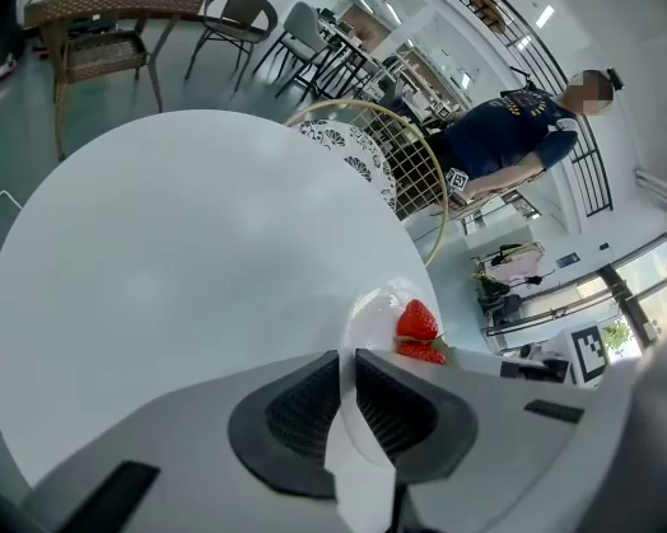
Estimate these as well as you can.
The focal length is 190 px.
- the spot at <495, 253>-the spot at <518, 280> closer to camera: The spot at <518, 280>
- camera proximity the spot at <383, 265> vs the spot at <522, 312>: The spot at <383, 265>
- camera-nearest of the spot at <181, 308> and the spot at <270, 102>: The spot at <181, 308>
- distance camera to the spot at <466, 316>: 2.42 m
- point-to-point distance the spot at <495, 253>–the spot at <383, 265>: 4.67 m
- distance between the spot at <522, 312> and the spot at <270, 102>: 4.77 m
